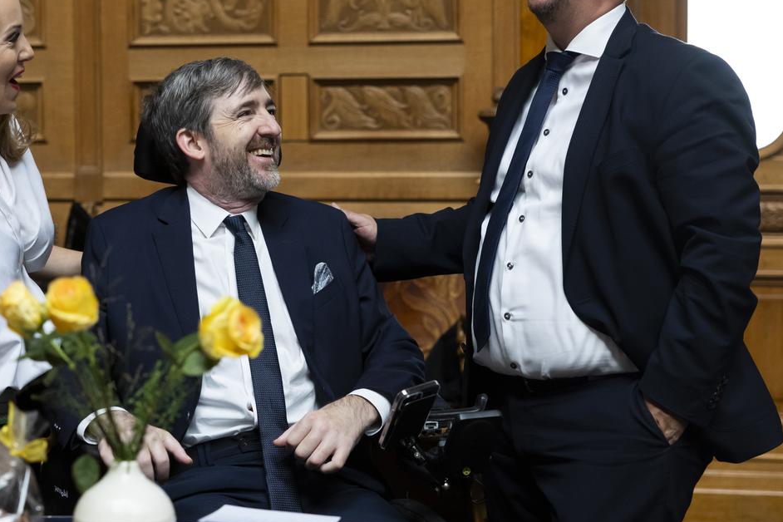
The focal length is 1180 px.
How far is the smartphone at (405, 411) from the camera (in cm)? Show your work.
Edge pixels: (427, 381), (393, 448)
Physical span parallel to the image plane ≈ 14.7 cm
Apparent span = √((427 - 393)² + (448 - 381)²) = 75 px
Depth = focal length · physical span / apparent span = 1180 · 14.7 / 75 = 231.3 cm
